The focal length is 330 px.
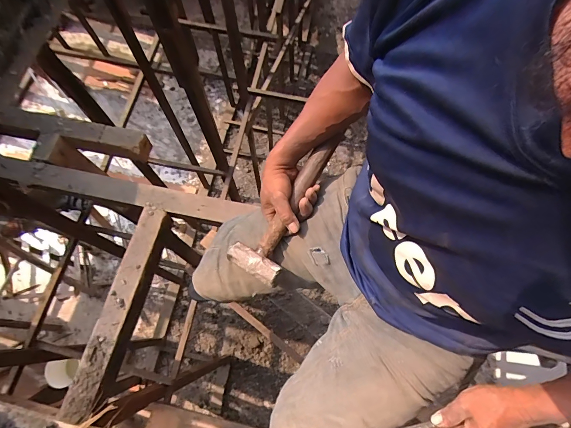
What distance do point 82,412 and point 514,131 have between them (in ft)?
2.339

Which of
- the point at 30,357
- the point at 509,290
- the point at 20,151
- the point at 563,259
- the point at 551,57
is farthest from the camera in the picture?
the point at 30,357

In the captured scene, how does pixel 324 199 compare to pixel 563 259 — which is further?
pixel 324 199

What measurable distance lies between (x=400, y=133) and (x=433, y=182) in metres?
0.046

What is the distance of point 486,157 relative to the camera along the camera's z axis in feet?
0.667

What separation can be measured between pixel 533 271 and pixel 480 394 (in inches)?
12.32

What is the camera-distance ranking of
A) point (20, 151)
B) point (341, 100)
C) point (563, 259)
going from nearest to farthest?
point (563, 259), point (341, 100), point (20, 151)

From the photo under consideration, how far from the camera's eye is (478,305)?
0.283 m

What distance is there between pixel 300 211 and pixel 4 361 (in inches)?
62.96

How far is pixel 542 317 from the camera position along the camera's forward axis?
23.4cm

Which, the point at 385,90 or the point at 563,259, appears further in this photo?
the point at 385,90

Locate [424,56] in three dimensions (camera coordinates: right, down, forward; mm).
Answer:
(99, -112, 236)

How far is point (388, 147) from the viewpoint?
280 mm

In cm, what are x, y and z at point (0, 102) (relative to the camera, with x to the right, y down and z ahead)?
(-63.8, -25.0, 74.5)

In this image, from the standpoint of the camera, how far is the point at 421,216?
0.285 metres

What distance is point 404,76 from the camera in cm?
25.0

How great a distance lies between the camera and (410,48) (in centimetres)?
24.9

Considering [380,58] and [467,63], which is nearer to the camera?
[467,63]

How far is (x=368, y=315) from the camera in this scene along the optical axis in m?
0.505

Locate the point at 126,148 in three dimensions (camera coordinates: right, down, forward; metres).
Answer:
(-0.352, -0.144, 0.735)

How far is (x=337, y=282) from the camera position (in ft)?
1.715

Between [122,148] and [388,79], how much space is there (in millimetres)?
653

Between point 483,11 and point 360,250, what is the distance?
316 millimetres
